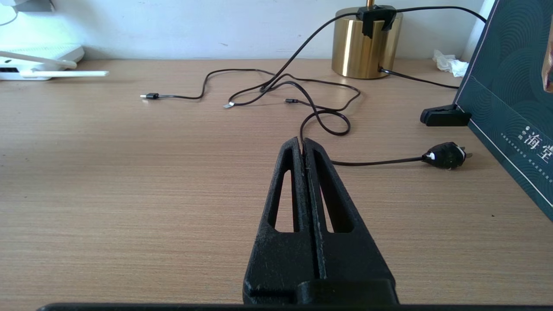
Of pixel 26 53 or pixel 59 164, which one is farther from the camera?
pixel 26 53

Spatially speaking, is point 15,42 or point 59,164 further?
point 15,42

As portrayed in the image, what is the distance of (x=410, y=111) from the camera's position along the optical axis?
1.409ft

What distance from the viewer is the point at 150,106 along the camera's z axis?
1.502ft

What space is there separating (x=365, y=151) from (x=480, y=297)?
18.9 cm

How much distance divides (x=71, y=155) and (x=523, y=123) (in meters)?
0.542

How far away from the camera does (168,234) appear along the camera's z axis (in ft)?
0.864

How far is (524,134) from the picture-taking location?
0.302 meters

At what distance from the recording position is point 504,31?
33.0 centimetres

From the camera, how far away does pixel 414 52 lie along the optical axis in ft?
1.948

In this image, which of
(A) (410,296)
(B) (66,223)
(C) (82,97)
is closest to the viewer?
(A) (410,296)

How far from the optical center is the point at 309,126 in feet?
1.317

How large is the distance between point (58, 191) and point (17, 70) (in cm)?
39.2

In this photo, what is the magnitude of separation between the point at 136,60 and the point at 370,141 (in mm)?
542

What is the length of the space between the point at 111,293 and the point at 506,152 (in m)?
0.431

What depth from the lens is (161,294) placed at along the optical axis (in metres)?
0.219

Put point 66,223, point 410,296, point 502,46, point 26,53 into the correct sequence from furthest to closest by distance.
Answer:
point 26,53 > point 502,46 > point 66,223 > point 410,296

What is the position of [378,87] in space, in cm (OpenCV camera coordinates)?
(18.1, -12.4, 49.5)

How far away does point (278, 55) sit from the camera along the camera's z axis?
2.012 feet

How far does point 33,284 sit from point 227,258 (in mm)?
158

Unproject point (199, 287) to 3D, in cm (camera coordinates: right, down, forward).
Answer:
(-6.2, 10.5, 22.3)

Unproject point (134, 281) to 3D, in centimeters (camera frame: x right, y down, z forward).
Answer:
(-11.7, 10.2, 22.8)

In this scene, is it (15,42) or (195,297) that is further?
(15,42)
